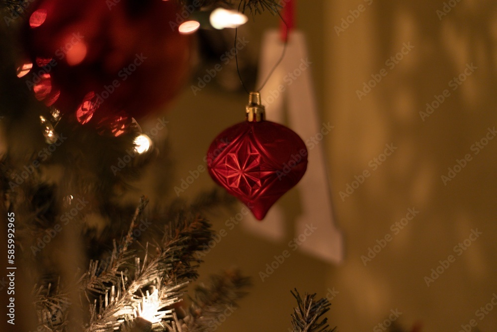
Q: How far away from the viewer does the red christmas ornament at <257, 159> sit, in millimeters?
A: approximately 370 millimeters
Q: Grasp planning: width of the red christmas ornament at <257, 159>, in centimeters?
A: approximately 6.0 centimeters
